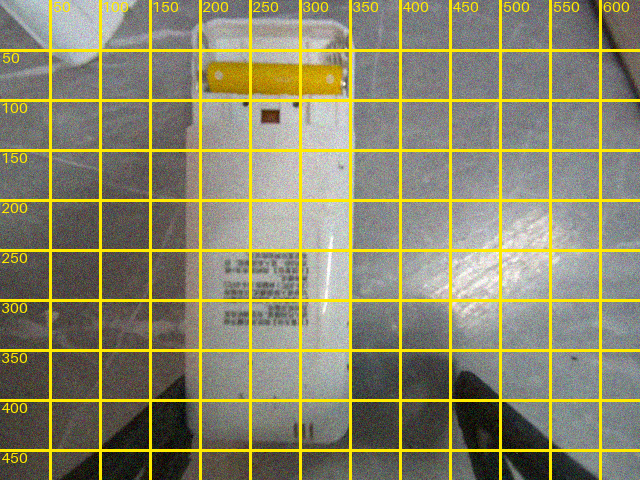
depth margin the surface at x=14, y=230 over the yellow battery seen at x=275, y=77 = 3 centimetres
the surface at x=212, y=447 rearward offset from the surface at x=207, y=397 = 3 centimetres
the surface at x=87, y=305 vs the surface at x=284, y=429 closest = The surface at x=284, y=429
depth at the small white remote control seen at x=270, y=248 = 8 centimetres
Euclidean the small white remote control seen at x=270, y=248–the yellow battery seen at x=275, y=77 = 5 centimetres
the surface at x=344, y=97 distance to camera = 8 centimetres
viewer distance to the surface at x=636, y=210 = 9 centimetres
